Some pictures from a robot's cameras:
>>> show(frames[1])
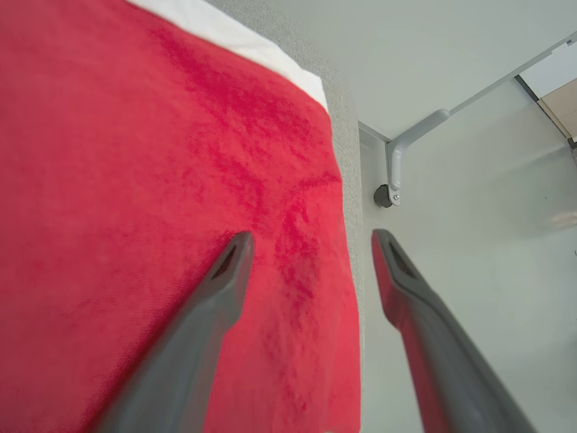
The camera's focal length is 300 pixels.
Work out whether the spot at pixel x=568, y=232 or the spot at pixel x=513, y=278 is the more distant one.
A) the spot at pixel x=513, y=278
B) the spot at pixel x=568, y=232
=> B
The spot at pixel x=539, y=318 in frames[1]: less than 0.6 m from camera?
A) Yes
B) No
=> B
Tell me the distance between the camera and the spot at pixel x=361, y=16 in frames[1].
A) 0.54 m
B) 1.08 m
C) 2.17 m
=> A
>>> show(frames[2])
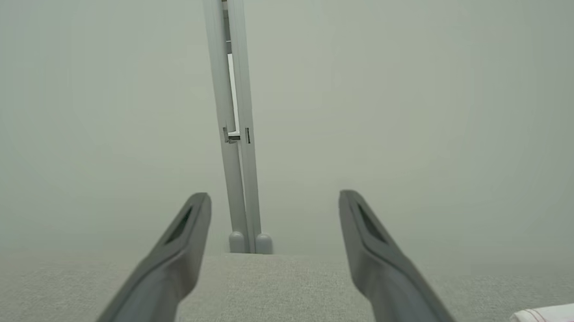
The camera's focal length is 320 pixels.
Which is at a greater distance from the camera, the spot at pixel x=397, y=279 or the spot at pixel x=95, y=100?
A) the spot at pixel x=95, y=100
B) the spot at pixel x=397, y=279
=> A
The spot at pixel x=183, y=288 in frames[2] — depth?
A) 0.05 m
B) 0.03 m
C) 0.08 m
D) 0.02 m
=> C
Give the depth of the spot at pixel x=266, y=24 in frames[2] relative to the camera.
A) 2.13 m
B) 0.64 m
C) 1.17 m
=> B
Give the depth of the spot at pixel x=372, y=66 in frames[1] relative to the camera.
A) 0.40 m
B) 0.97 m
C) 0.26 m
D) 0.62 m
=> D
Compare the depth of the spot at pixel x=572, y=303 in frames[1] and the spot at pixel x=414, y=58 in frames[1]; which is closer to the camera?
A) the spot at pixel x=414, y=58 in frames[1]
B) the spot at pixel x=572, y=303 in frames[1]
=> A
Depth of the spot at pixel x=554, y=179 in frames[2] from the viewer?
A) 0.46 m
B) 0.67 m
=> B
